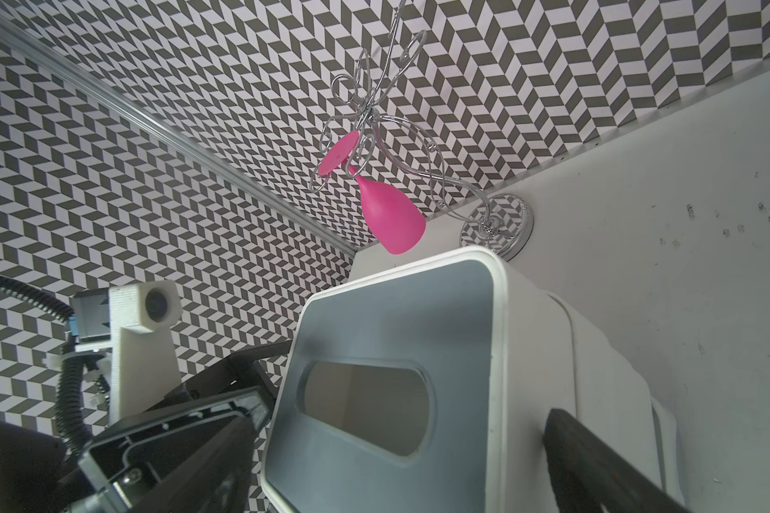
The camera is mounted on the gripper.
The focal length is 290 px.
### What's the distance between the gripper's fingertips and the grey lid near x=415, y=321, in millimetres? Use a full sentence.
The distance separating the grey lid near x=415, y=321 from the fingertips is 44 mm.

